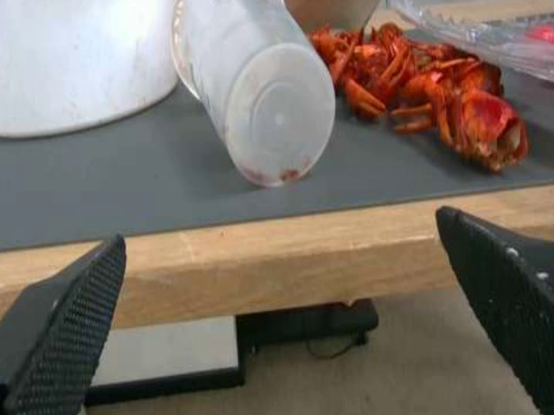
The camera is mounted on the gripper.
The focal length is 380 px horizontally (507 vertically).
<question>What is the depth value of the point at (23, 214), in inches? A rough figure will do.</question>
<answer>~7 in</answer>
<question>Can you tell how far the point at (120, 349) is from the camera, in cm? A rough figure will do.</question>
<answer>~100 cm</answer>
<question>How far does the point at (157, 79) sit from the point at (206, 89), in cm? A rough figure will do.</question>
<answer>~14 cm</answer>
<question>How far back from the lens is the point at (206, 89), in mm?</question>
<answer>~198 mm</answer>
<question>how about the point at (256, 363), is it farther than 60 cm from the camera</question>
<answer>yes</answer>
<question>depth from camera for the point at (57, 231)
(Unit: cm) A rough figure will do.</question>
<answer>~17 cm</answer>
